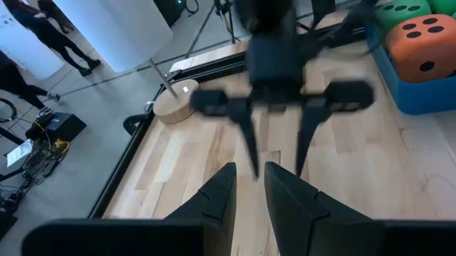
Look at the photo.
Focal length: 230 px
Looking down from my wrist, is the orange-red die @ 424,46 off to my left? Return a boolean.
false
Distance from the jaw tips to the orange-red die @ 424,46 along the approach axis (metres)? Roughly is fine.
approximately 0.25 m
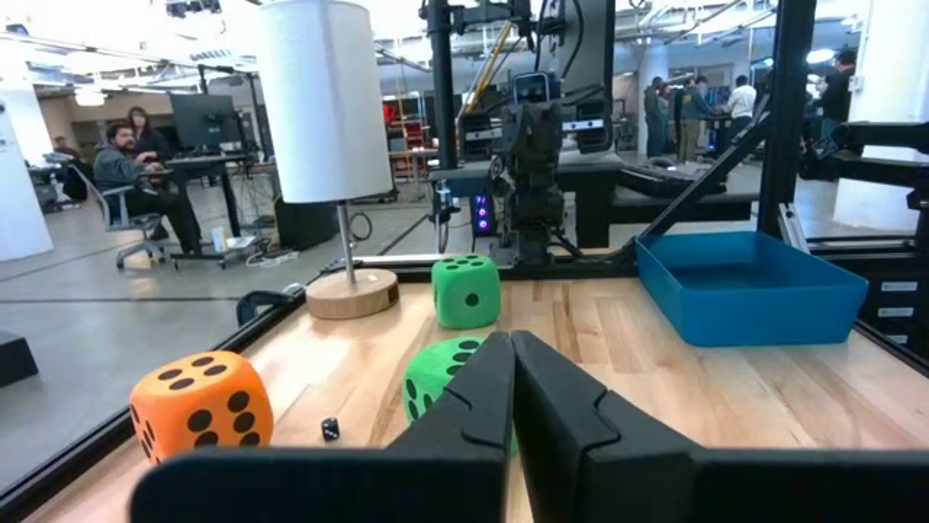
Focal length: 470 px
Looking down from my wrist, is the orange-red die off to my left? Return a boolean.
true
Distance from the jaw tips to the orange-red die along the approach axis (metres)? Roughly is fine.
approximately 0.19 m
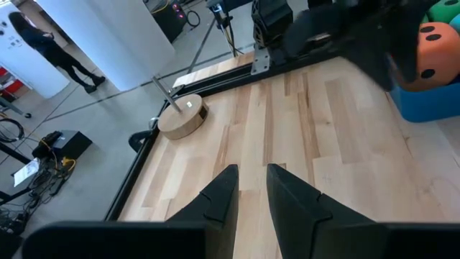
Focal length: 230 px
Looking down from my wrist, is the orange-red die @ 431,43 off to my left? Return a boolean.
false
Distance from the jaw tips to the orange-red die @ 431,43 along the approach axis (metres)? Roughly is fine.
approximately 0.26 m
